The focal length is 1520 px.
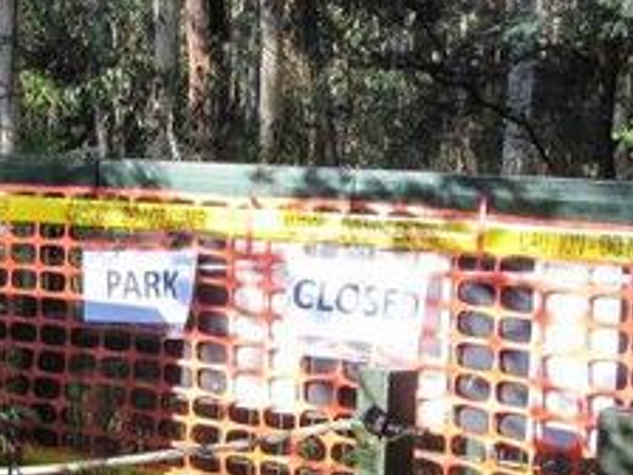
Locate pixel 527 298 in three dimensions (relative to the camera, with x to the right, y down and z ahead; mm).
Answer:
(620, 179, 4449)

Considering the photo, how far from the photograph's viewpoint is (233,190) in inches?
205

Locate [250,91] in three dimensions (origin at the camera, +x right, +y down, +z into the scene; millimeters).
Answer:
(-1500, -3297, 34846)

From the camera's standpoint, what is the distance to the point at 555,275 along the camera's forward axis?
14.3ft

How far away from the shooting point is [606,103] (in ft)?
58.4

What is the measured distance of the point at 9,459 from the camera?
5050 mm

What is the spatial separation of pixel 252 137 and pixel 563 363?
18.5 meters

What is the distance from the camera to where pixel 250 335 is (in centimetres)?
507

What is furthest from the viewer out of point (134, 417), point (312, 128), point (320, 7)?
point (320, 7)

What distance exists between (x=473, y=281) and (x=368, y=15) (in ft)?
65.8

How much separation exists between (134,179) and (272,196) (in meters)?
0.62

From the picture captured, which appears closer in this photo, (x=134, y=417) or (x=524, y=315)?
(x=524, y=315)

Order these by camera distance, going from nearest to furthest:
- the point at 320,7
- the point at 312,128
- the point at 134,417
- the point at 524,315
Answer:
1. the point at 524,315
2. the point at 134,417
3. the point at 312,128
4. the point at 320,7

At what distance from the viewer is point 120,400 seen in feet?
17.8

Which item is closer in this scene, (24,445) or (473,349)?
(473,349)

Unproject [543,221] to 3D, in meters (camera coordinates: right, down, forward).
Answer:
(0.66, -0.05, 4.40)

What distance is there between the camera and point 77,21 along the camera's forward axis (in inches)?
1361

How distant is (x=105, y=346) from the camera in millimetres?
5485

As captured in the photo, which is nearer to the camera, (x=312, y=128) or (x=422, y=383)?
(x=422, y=383)

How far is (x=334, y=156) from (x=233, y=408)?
1774 centimetres

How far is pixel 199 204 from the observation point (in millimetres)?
5229

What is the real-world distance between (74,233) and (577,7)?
27.8 ft

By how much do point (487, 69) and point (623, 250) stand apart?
1593 centimetres
